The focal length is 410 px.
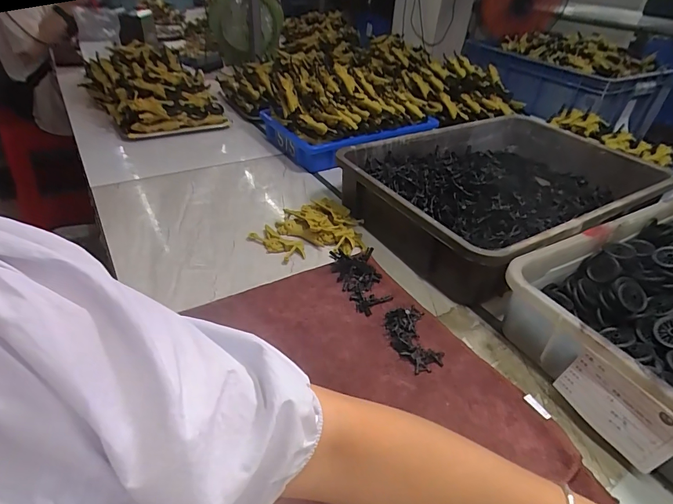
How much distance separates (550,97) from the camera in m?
1.151

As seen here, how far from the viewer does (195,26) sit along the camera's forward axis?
162.0 centimetres

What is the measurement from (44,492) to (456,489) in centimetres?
21.6

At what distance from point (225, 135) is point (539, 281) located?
75.8 centimetres

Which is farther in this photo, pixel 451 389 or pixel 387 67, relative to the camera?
pixel 387 67

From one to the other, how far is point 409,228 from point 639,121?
1.017m

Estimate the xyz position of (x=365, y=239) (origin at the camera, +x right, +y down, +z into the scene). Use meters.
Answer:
(0.048, -0.021, 0.675)

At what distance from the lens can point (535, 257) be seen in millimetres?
494

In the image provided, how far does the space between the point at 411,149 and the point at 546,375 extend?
0.466 meters

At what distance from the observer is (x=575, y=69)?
3.578 feet

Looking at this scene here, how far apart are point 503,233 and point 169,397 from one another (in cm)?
57.2

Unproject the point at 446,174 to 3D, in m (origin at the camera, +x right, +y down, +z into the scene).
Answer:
(0.187, -0.132, 0.696)

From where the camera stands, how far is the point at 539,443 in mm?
401

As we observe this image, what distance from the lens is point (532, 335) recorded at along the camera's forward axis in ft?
1.536

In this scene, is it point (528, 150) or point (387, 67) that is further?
point (387, 67)

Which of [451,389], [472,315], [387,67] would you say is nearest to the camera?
[451,389]

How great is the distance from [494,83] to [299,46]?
2.214 ft

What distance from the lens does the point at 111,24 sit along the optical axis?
3.796 ft

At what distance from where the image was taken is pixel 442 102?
104.8 cm

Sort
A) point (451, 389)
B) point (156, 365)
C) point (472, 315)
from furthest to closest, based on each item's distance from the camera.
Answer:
point (472, 315) > point (451, 389) > point (156, 365)

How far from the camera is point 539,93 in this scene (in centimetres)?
116.1

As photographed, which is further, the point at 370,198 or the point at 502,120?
the point at 502,120

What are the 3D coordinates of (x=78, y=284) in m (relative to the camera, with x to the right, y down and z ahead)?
(-0.102, 0.013, 0.162)
